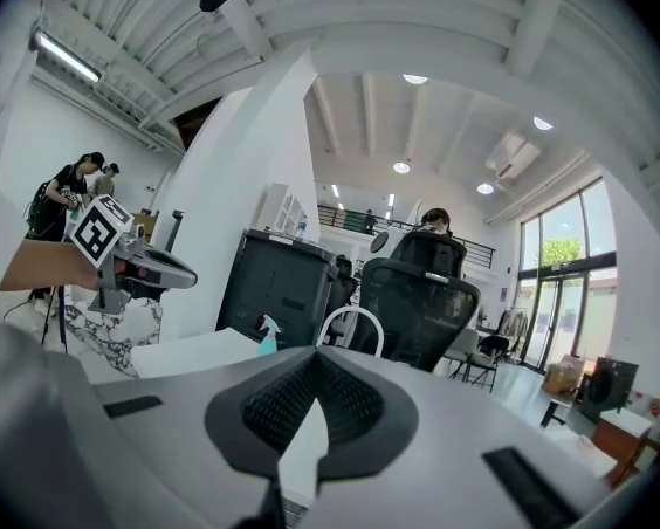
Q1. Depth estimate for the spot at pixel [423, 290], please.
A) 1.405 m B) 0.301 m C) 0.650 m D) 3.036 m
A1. C)

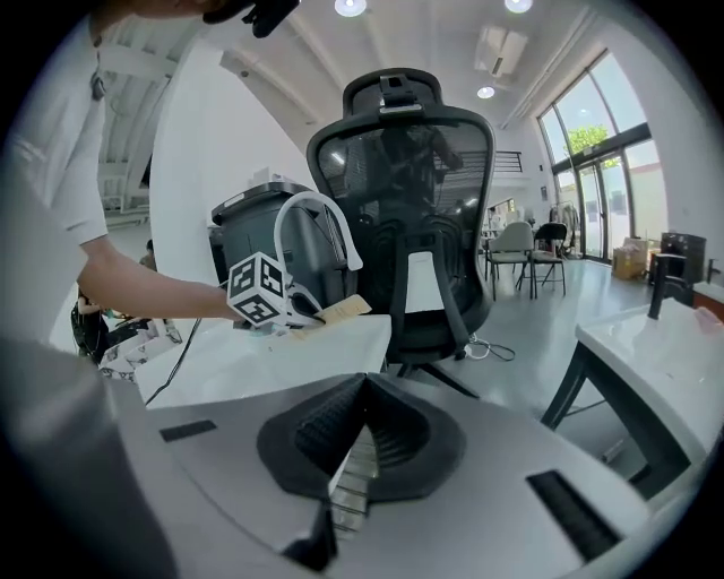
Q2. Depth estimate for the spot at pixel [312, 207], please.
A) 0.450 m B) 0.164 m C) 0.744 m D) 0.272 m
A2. C)

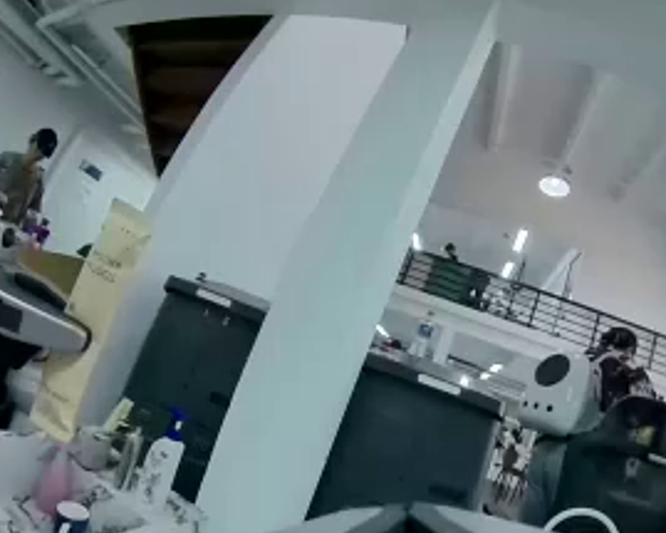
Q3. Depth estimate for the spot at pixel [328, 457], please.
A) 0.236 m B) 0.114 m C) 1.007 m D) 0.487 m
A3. C)

